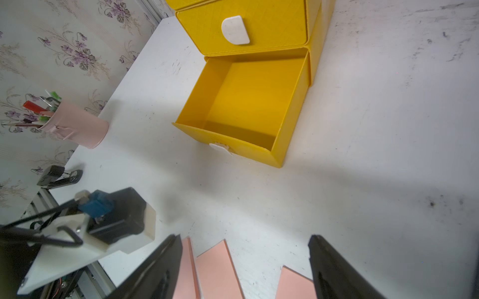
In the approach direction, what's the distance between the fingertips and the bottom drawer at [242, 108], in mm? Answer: 255
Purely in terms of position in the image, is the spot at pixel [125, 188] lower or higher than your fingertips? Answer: higher
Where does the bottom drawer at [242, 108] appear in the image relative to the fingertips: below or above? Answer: above
